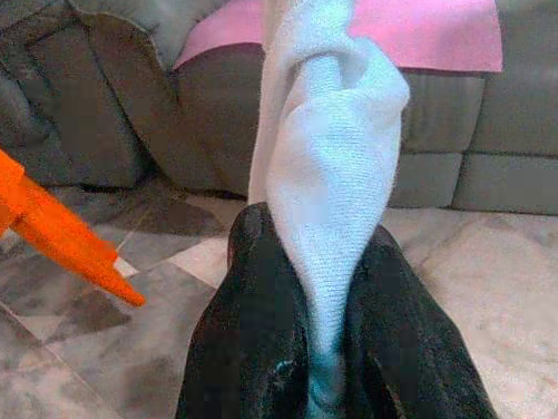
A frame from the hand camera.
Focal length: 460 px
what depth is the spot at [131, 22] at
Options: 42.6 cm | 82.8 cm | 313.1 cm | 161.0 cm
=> 82.8 cm
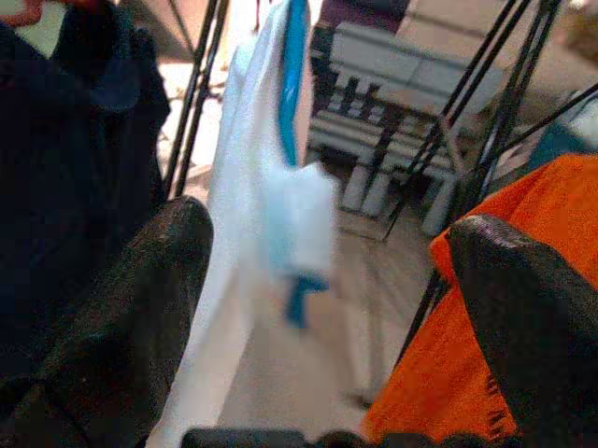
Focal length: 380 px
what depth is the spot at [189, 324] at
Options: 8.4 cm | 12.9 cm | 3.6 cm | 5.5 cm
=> 8.4 cm
